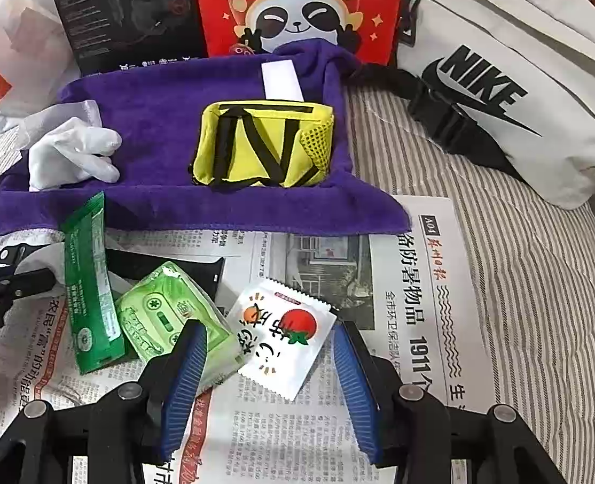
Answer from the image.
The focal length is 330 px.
Q: From the camera, how far is point 195,100? Roughly is fine. Write numbers in words.
A: thirteen inches
Q: Give me the direct distance from point 195,100 to point 63,7. Roughly is fine. Write numbers in words.
A: ten inches
Q: How far is point 367,282 away from point 314,197? Roughly is fine. Write numbers in words.
A: three inches
Q: Point 233,355 is how far from the camera? Roughly is fine. Write numbers in words.
A: seven inches
Q: Quick one: depth of point 94,243? Roughly is fine. Write numbers in words.
A: eight inches
Q: Need the closer of point 445,130 and point 367,282 to the camera.
A: point 367,282
